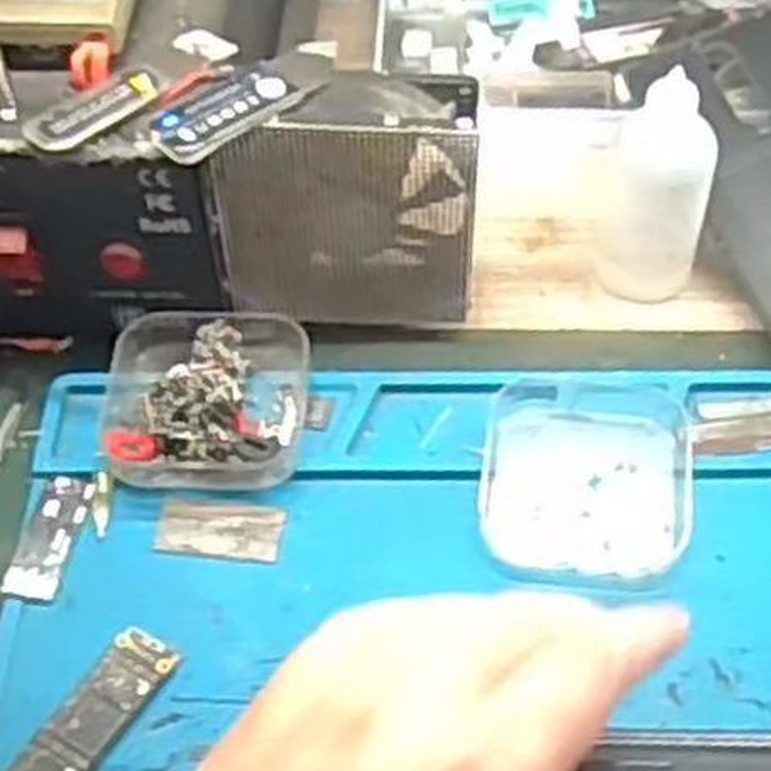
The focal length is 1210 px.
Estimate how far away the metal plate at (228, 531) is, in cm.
37.0
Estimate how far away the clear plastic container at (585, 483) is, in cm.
37.8
